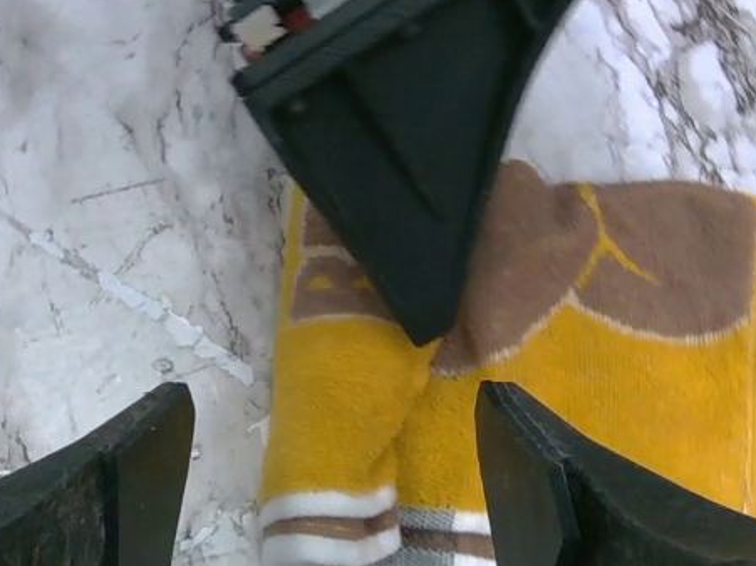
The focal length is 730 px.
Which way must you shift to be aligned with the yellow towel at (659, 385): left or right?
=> That's right.
